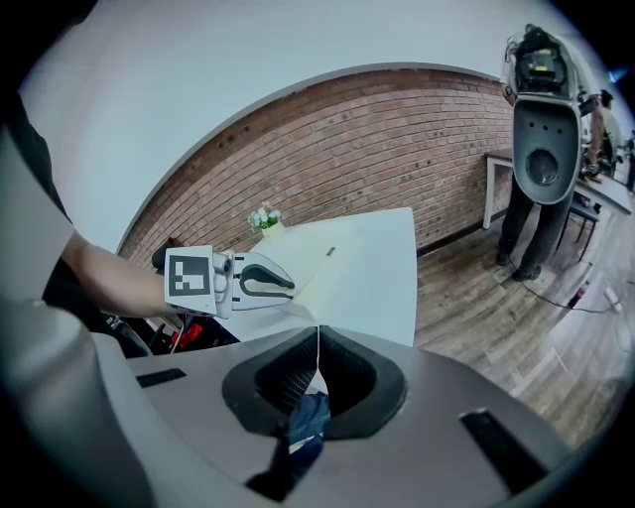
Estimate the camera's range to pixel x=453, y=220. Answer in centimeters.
~107.7 cm
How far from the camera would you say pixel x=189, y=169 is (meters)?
~0.745 m
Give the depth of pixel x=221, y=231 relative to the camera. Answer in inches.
~39.7 in
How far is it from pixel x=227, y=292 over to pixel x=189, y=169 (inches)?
~43.8 in
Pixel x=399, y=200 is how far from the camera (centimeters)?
~97.4 cm
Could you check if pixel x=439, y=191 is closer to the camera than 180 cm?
yes
